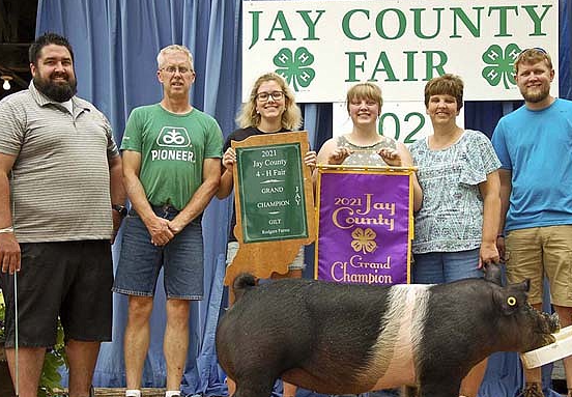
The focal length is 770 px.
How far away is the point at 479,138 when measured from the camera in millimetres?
4061

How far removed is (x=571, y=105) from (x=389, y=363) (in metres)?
2.18

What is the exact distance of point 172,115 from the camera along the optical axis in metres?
4.14

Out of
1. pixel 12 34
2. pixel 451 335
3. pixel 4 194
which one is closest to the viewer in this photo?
pixel 451 335

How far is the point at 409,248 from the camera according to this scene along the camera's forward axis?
395 centimetres

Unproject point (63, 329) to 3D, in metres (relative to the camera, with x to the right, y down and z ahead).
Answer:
(-1.16, 0.68, 4.03)

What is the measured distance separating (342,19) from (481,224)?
5.92ft

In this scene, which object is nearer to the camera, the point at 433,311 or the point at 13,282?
the point at 433,311

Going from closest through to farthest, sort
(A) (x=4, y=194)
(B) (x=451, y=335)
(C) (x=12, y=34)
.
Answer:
(B) (x=451, y=335) < (A) (x=4, y=194) < (C) (x=12, y=34)

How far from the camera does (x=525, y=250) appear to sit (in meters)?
4.19

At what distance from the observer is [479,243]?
399 cm

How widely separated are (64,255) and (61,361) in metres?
0.79

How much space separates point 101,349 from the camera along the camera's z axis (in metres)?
5.14

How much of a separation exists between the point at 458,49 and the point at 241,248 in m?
2.12

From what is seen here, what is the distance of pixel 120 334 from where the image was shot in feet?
16.9

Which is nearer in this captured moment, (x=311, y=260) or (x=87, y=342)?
(x=87, y=342)

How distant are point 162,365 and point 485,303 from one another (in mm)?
2902

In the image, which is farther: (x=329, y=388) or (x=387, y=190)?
(x=387, y=190)

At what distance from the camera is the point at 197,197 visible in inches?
160

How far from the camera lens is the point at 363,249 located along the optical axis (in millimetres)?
4020

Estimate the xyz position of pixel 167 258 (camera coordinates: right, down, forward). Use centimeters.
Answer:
(-63, 32, 410)

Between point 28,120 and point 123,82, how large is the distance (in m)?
1.53

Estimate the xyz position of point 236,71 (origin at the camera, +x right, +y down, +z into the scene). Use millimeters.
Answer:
(-335, -867, 5236)
